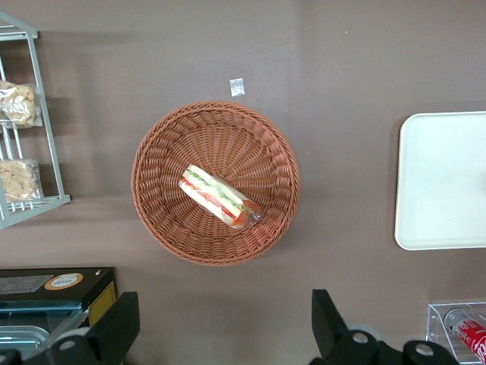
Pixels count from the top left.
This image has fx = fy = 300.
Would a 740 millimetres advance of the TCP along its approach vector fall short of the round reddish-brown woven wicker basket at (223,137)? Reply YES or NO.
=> NO
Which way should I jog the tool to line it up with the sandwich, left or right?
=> Left, judging by the image.
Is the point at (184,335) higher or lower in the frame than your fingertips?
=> The point at (184,335) is lower in the frame.
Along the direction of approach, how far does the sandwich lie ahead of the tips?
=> Looks like 305 millimetres.
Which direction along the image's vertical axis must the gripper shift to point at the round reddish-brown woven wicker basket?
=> That's a move up.
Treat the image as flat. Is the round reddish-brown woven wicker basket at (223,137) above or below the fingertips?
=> The round reddish-brown woven wicker basket at (223,137) appears above the fingertips in the image.
